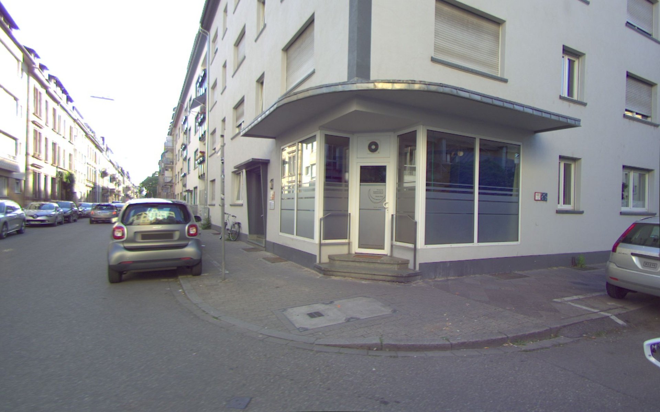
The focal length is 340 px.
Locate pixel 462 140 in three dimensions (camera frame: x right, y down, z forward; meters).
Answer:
(3.53, -1.77, 9.21)

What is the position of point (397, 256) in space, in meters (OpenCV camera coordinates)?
(1.40, 0.99, 7.29)

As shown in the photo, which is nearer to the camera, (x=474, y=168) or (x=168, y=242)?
(x=168, y=242)

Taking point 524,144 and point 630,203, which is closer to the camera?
point 524,144

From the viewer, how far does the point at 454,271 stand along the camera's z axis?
730cm

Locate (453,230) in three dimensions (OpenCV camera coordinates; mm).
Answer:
(2643, 471, 7403)

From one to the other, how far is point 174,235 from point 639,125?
47.1 ft

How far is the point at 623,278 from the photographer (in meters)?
5.46

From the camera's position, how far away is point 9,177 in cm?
2445

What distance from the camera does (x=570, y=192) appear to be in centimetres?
963

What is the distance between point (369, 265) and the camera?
704 cm

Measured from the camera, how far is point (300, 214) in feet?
26.9

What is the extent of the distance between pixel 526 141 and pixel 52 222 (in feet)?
82.7

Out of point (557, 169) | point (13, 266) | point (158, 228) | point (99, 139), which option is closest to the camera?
point (158, 228)

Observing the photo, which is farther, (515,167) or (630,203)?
(630,203)

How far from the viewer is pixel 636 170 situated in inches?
455

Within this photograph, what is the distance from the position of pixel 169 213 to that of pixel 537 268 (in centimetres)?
850

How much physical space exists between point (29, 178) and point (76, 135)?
2267 centimetres

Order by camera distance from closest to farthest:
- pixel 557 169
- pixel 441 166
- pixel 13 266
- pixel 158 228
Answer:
pixel 158 228, pixel 13 266, pixel 557 169, pixel 441 166

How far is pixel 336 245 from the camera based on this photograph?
7.70 meters

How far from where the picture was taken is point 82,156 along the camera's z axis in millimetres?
51962

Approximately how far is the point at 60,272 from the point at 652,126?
57.4ft

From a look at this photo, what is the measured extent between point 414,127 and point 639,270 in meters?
4.33
